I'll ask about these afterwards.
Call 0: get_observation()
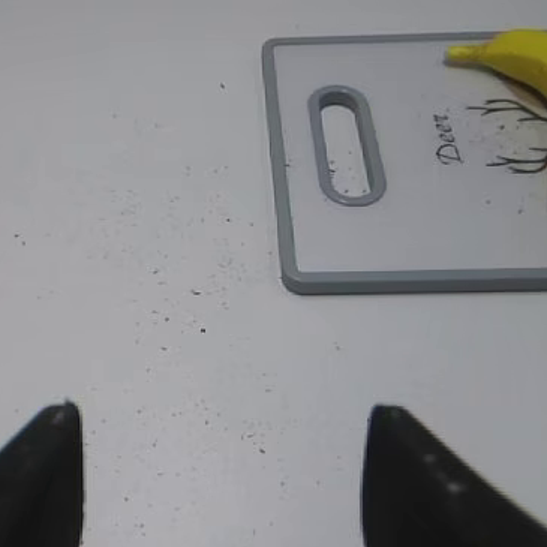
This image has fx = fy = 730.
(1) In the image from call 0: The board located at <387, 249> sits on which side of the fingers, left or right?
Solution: right
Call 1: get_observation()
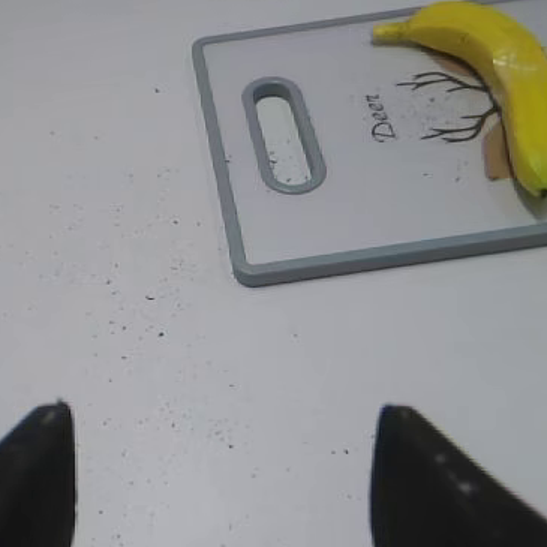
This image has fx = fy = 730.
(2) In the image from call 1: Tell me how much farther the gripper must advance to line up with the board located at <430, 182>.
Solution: 327 millimetres
